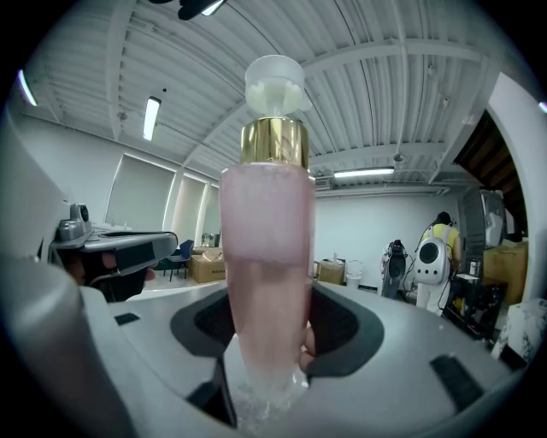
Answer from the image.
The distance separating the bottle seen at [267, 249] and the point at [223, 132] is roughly 280 cm.
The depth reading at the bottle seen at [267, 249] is 5 cm.
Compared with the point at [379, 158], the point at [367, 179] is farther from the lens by 90 cm.
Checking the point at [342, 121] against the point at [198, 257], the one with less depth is the point at [342, 121].
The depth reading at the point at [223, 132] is 208 cm.
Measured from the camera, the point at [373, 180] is 300 cm away.
